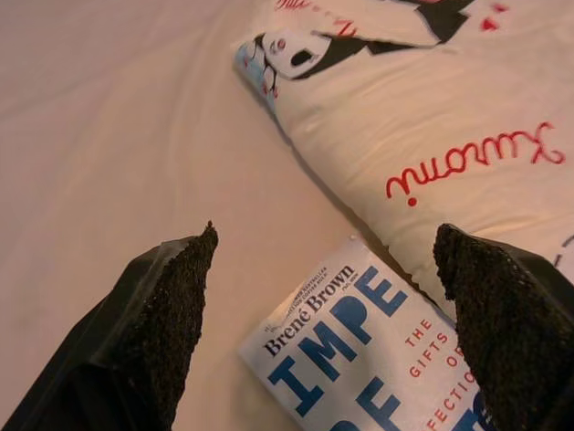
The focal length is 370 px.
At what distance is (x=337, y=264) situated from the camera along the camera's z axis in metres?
0.344

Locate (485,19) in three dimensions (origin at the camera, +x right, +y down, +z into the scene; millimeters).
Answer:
(262, -258, 488)

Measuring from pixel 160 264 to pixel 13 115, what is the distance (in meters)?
0.582

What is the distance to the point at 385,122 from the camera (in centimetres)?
32.5

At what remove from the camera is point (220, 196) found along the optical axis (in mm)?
409

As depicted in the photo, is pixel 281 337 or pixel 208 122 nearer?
pixel 281 337

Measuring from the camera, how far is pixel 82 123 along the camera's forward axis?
0.497 m

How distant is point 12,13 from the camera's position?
0.646 meters

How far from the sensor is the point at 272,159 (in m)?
0.428

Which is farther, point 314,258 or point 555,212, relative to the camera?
point 314,258

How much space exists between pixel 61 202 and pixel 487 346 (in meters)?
0.463

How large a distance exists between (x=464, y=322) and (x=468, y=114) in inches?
10.70

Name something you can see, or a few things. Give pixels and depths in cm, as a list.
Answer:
- book [380, 362]: 30.3 cm

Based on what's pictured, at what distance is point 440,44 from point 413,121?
8.43 inches

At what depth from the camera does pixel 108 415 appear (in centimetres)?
5.9

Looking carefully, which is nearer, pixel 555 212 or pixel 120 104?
pixel 555 212

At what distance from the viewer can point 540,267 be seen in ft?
0.243

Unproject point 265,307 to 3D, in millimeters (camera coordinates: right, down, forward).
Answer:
(-20, 84, 341)
